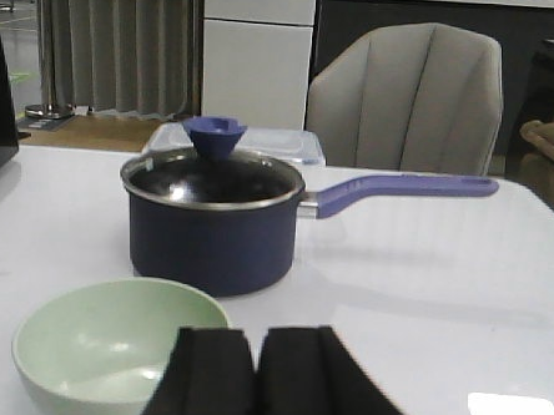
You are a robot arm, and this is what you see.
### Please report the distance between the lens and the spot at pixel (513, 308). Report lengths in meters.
about 0.576m

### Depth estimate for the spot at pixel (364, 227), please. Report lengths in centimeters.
about 72.3cm

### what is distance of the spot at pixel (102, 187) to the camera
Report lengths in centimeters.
about 77.6cm

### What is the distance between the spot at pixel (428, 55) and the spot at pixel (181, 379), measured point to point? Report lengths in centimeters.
about 161.2cm

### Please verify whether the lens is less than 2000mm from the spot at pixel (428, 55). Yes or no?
yes

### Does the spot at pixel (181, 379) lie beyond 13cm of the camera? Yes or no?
no

